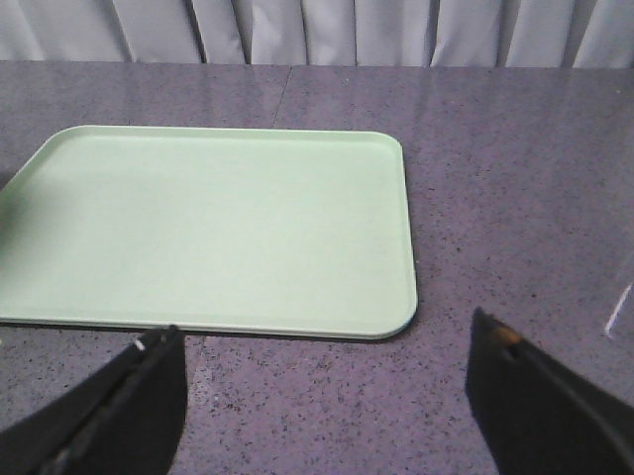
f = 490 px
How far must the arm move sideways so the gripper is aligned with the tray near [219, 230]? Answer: Estimate: 8.7 centimetres left.
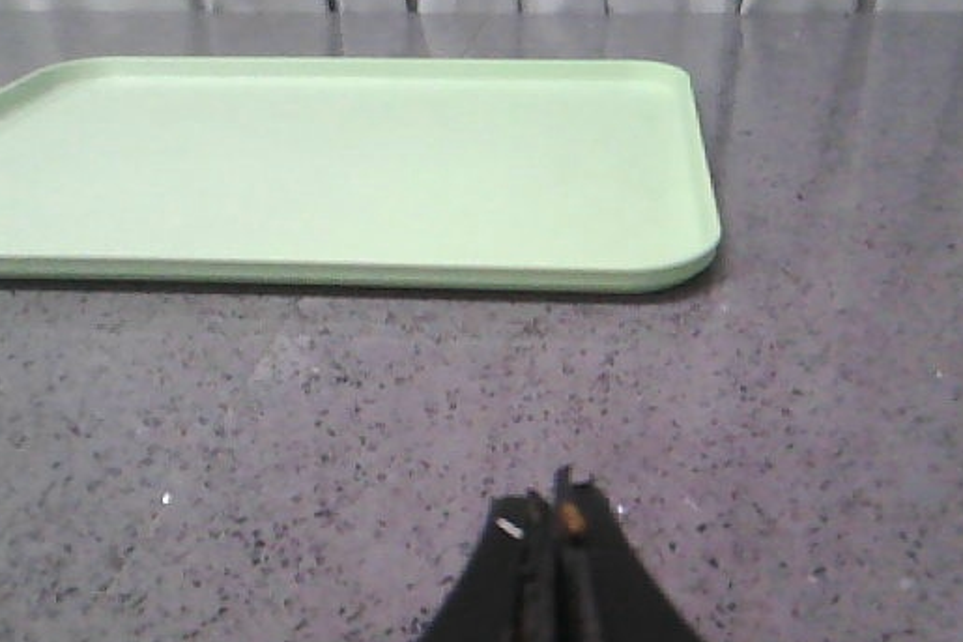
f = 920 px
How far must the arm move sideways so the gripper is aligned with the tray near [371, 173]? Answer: Estimate: 7.9 centimetres left.
